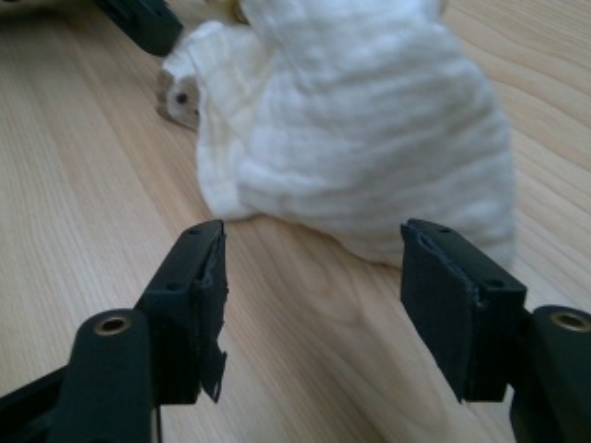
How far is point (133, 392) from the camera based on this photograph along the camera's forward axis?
0.168 ft

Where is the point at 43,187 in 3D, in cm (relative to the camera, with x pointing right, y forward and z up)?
(-11.4, 17.6, 1.5)

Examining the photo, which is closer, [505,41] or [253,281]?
[253,281]

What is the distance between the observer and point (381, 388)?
0.12 m

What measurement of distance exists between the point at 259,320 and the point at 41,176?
127mm

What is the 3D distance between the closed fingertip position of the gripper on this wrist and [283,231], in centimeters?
3.7

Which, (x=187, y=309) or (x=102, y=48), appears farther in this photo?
(x=102, y=48)

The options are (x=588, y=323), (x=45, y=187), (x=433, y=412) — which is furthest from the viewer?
(x=45, y=187)

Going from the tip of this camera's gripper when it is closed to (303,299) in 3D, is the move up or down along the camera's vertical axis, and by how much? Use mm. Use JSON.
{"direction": "down", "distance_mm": 20}

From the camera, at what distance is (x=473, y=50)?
0.605ft

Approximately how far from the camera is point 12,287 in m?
0.15

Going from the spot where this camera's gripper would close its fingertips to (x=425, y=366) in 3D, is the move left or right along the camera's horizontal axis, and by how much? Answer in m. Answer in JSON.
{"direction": "right", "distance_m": 0.034}

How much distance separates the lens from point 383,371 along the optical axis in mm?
120

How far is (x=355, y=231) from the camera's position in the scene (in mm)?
125

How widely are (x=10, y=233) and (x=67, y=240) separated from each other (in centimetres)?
3.0

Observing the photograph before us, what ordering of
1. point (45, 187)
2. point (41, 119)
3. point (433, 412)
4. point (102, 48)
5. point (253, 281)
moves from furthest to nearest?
1. point (102, 48)
2. point (41, 119)
3. point (45, 187)
4. point (253, 281)
5. point (433, 412)

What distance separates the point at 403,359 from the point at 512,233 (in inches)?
2.08

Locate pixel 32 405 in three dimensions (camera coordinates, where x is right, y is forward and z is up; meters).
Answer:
(-0.036, 0.053, -0.025)

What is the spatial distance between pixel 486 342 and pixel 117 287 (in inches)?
4.88

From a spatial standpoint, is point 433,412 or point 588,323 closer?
point 588,323

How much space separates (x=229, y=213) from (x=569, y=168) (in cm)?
12.5

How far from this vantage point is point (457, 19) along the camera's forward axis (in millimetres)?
196

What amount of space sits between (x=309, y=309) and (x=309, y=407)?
3.0 cm

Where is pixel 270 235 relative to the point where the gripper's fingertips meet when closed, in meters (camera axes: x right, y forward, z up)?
(-0.014, 0.035, 0.001)

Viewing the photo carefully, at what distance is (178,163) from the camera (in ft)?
0.56

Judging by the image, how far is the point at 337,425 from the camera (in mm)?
114

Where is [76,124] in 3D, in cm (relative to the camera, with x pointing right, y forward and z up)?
(-10.9, 19.4, 4.8)
